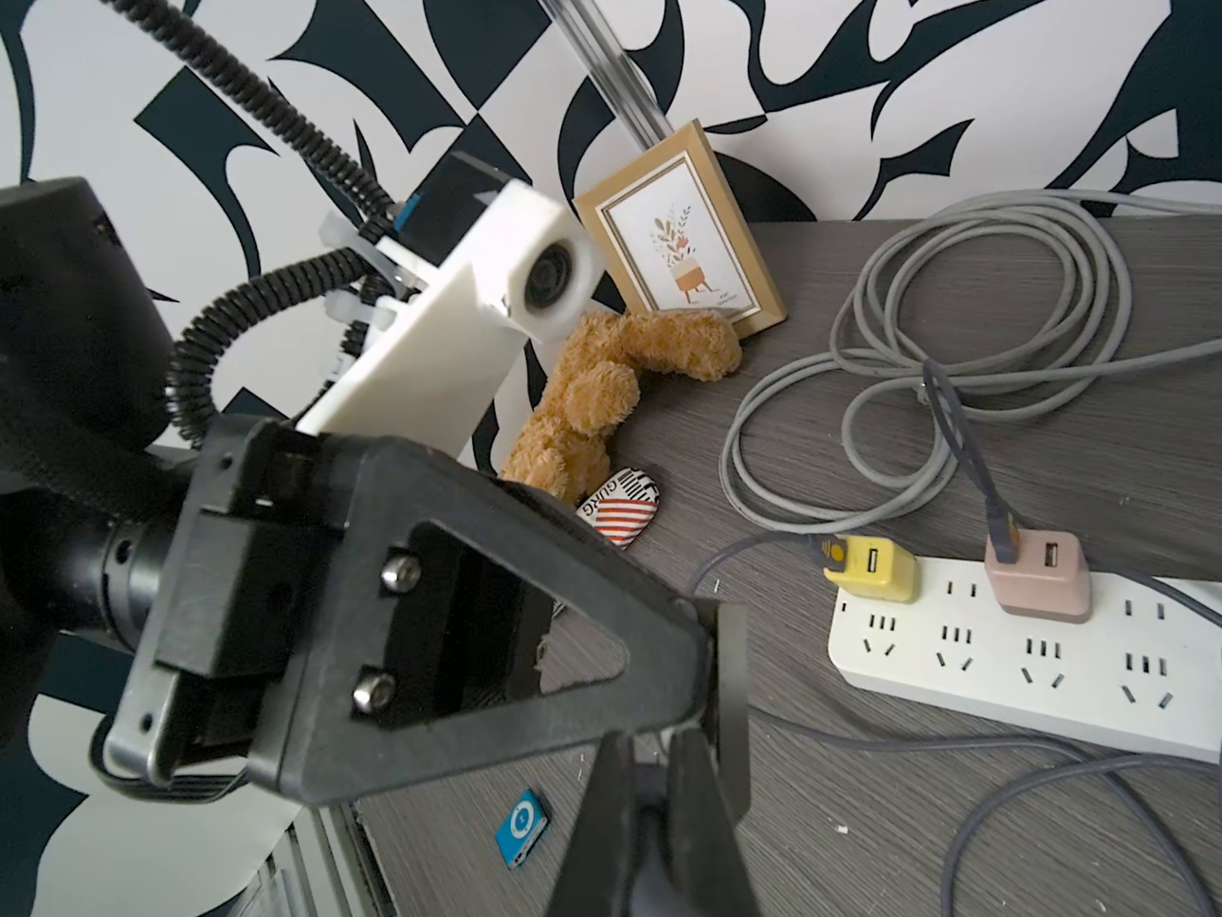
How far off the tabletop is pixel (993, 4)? 15.6 centimetres
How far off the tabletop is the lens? 40.3 centimetres
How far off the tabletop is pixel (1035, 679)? 3.0 centimetres
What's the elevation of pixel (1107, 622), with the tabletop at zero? 3.0 centimetres
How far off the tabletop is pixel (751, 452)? 0.0 centimetres
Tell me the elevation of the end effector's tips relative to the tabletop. 31.7 centimetres
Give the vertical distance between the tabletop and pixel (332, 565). 34.6 centimetres
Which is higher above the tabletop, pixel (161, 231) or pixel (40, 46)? pixel (40, 46)
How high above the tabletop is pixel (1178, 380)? 0.0 centimetres
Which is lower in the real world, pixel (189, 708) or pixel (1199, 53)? pixel (1199, 53)
